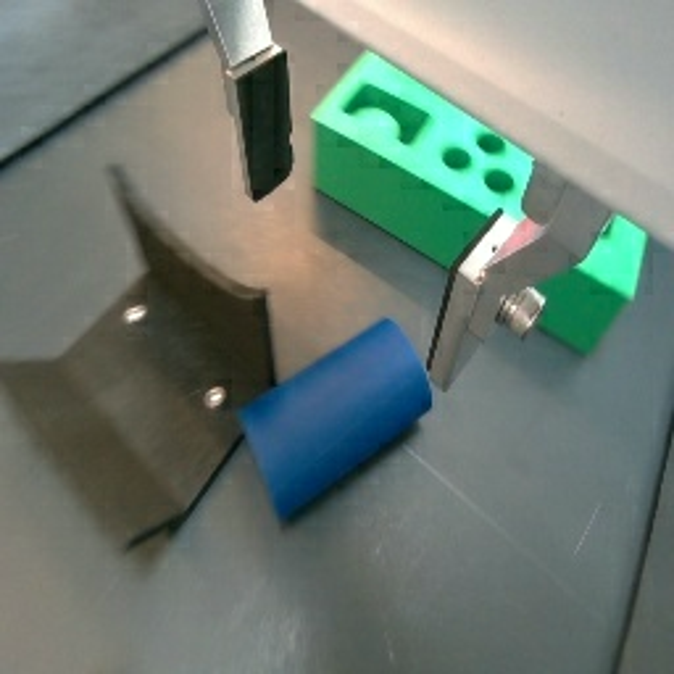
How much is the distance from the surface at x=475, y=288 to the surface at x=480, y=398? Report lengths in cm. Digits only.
16.6
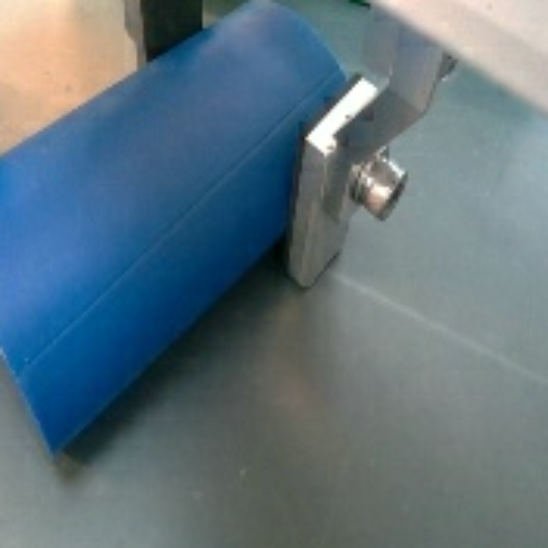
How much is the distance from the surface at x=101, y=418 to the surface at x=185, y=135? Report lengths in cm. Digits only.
5.5
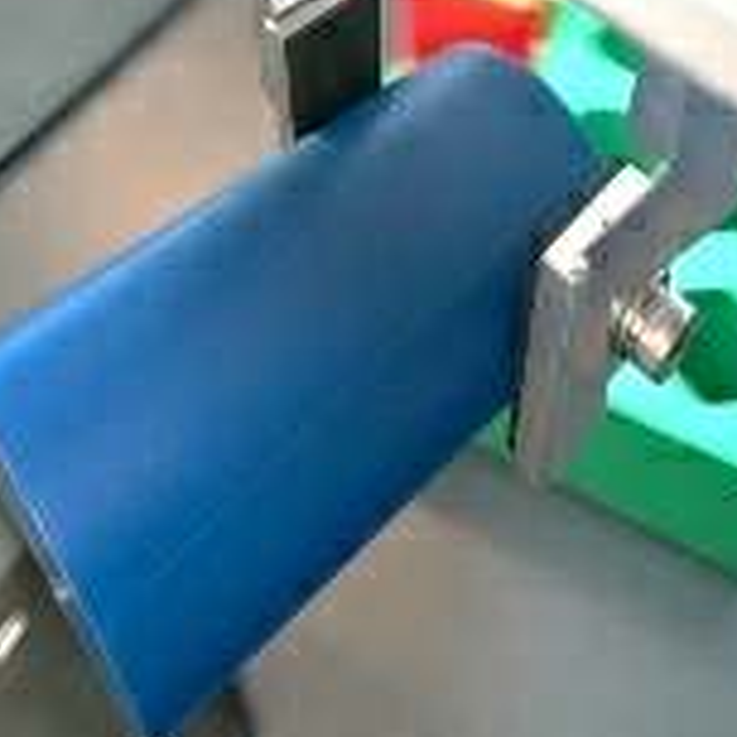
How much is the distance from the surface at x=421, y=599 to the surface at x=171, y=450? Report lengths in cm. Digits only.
22.7
